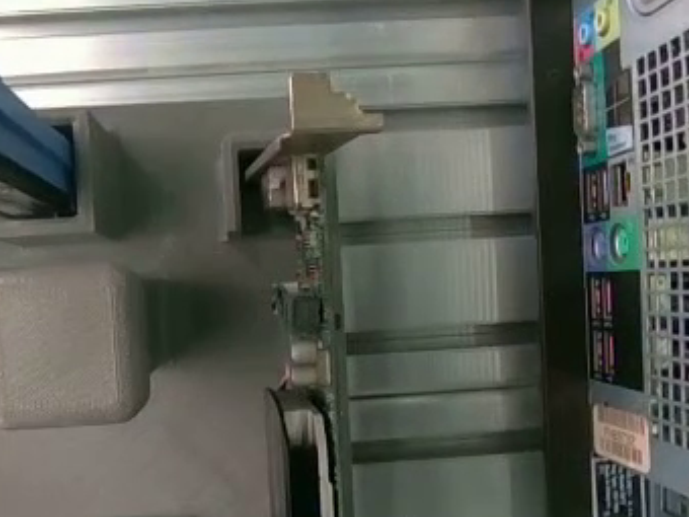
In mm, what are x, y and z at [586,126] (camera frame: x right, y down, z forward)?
(77, -42, 269)

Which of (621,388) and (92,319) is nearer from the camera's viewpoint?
(92,319)

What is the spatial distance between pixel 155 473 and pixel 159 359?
4.0 cm

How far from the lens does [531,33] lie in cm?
28.2

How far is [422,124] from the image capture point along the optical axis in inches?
11.58

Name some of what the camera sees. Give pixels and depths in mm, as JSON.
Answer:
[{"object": "raised grey block", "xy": [59, 343], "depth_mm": 135}]

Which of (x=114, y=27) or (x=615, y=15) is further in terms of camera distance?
(x=114, y=27)

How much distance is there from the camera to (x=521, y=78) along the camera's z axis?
298 mm

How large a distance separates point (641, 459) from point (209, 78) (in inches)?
7.49

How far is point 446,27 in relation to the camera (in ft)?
0.97

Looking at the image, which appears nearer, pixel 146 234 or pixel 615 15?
pixel 615 15

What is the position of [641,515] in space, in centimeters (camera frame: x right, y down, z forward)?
(10.2, 8.9, 27.7)

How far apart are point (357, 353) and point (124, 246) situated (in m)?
0.09

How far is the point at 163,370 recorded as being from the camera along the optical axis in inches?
10.82

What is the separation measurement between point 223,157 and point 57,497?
5.23 inches

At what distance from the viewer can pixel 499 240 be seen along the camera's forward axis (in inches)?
11.63

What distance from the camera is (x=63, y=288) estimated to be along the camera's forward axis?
0.446 feet

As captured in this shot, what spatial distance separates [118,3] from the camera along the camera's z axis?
0.28 metres
